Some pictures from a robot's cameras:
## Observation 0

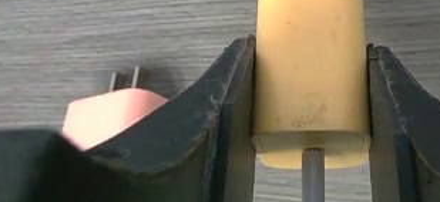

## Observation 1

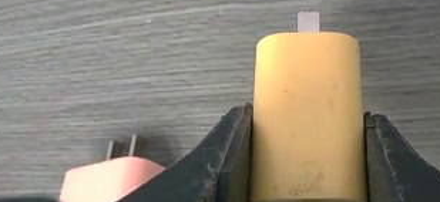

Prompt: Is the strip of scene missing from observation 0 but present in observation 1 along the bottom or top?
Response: top

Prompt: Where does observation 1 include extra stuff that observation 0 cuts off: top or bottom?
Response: top

